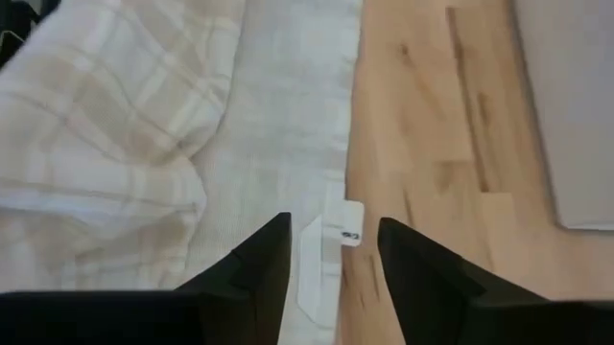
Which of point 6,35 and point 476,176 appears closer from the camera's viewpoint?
point 6,35

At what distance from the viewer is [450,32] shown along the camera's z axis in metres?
0.316

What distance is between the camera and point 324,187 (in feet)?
0.871

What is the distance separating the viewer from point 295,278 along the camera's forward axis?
24.6cm

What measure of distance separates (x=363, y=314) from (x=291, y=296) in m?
0.059

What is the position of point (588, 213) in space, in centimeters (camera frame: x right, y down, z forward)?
(24.4, 3.4, 26.7)

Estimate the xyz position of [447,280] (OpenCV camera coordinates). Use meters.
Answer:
(0.029, 0.022, 0.064)

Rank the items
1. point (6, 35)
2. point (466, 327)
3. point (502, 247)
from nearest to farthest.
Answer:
point (466, 327) < point (6, 35) < point (502, 247)

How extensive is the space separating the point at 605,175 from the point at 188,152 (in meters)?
0.357

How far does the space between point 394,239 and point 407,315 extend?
0.82 inches

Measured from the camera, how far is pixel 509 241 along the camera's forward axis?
10.62 inches

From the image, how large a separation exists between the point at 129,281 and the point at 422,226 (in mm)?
238

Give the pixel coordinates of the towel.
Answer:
(173,125)

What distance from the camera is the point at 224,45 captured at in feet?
0.942

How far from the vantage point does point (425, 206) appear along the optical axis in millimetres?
270

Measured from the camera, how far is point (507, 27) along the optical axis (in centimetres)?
31.9

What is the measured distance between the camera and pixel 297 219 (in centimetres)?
25.7

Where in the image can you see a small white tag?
[343, 228]

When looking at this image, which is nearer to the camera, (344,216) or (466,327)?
(466,327)
